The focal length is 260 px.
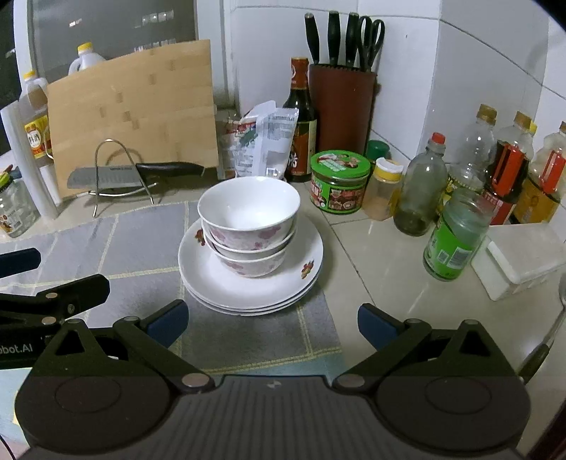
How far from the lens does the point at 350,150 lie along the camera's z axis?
1.597ft

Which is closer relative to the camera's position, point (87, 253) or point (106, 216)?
point (87, 253)

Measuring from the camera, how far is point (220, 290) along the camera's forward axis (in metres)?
0.31

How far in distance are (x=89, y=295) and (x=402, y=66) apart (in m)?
0.50

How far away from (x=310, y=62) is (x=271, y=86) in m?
0.10

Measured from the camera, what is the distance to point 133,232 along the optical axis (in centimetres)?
41.2

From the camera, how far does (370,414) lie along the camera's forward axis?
0.04 m

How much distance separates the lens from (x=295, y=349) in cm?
27.2

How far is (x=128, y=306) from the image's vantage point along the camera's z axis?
1.007 feet

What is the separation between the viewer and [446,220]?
11.42 inches

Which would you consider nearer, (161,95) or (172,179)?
(161,95)

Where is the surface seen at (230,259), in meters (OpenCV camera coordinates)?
(-0.045, 0.018, 0.273)

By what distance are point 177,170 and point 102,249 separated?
194mm

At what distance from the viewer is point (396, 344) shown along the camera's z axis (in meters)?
0.07

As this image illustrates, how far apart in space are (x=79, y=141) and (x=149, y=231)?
0.814ft

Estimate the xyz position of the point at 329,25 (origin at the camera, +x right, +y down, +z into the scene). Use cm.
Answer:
(10.7, -41.6, 36.8)

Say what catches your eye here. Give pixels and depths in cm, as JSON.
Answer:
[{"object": "green tin", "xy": [339, 180], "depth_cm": 39.4}, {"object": "knife block", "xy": [341, 109], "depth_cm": 42.7}]

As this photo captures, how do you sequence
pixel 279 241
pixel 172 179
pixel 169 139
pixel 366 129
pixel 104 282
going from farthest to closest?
1. pixel 172 179
2. pixel 366 129
3. pixel 169 139
4. pixel 279 241
5. pixel 104 282
